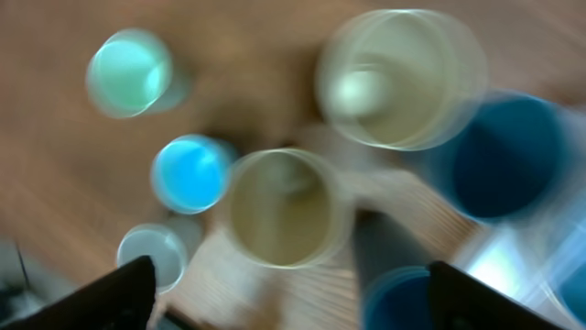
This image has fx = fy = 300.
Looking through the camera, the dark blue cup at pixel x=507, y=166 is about 236 millimeters away.
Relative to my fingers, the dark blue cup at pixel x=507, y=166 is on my right.
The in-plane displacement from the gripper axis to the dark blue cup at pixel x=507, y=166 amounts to 171 millimeters to the right and 32 millimeters down.
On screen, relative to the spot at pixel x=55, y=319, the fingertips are higher.
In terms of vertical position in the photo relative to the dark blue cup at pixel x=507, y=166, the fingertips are further down.
